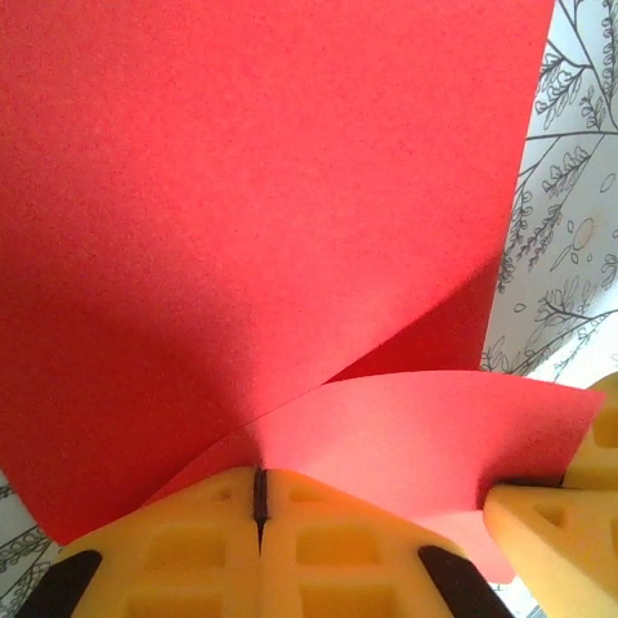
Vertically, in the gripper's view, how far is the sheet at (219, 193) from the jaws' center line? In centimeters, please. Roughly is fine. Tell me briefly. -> Nudge it 6 cm up.
